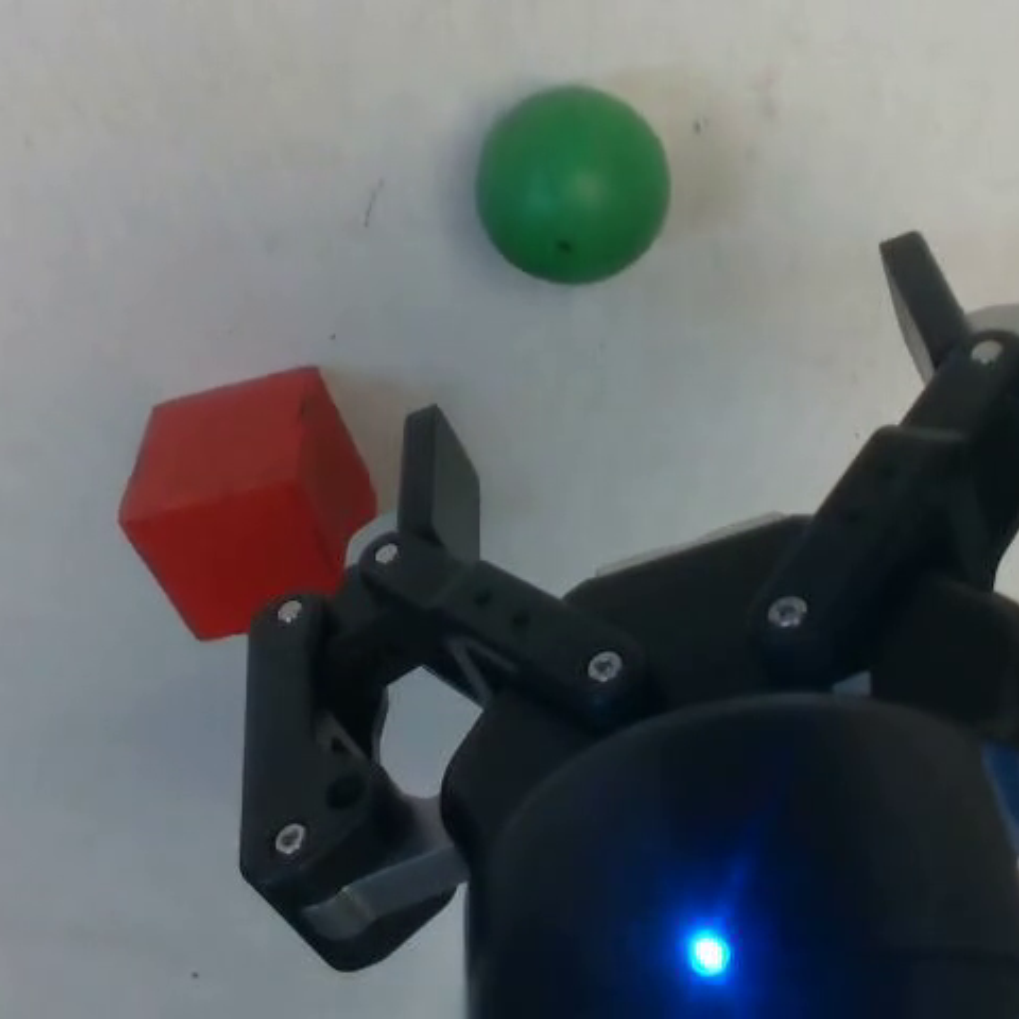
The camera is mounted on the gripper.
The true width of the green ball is 1.7 in.
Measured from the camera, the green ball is 11.0 in away.
